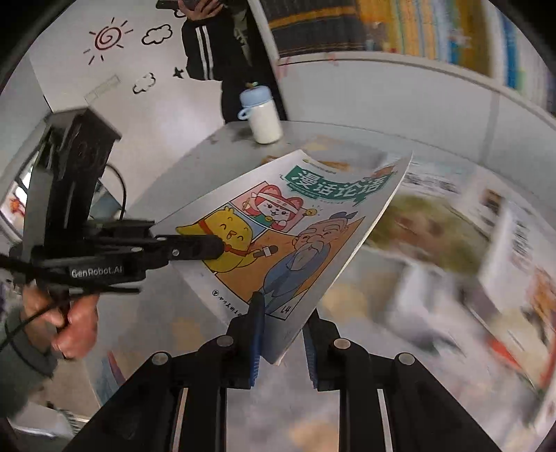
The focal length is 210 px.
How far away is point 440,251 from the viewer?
206mm

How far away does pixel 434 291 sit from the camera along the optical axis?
0.188 metres

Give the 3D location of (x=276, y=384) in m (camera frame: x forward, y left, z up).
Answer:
(0.187, 0.003, -0.147)

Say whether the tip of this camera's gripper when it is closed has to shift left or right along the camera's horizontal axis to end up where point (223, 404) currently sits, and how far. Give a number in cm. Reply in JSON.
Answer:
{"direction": "left", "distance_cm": 2.0}

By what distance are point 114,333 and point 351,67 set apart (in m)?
0.680

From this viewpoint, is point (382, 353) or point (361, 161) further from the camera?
point (361, 161)

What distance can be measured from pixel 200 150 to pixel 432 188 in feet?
2.153

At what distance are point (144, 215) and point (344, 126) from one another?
1.788ft

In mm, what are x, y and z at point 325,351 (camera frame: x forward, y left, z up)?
(86, -20, -49)

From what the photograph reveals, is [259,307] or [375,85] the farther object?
[375,85]

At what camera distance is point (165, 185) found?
1.761ft

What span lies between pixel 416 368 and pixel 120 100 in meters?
1.596

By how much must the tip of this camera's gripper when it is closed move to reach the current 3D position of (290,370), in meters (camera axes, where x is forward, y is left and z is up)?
(0.065, -0.009, -0.096)

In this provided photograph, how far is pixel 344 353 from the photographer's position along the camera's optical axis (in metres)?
0.078

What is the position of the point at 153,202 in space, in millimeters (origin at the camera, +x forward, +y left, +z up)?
(500, 342, 107)

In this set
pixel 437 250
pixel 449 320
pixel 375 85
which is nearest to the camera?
pixel 449 320

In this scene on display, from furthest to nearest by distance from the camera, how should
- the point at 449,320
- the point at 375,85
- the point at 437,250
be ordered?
the point at 375,85, the point at 437,250, the point at 449,320

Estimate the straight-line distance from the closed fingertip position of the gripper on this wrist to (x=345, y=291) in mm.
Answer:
125

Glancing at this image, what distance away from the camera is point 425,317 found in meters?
0.178

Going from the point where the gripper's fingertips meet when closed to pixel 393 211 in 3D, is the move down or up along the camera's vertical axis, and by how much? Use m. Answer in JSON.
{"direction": "up", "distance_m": 0.080}

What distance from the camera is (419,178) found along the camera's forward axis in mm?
302

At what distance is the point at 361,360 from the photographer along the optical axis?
7.3 cm

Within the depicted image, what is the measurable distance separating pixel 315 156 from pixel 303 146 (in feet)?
0.224

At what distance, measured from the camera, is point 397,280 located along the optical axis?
0.703 feet

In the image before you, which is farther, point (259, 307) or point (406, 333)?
point (406, 333)

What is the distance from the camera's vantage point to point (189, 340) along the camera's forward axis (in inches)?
9.45

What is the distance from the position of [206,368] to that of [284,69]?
58.1cm
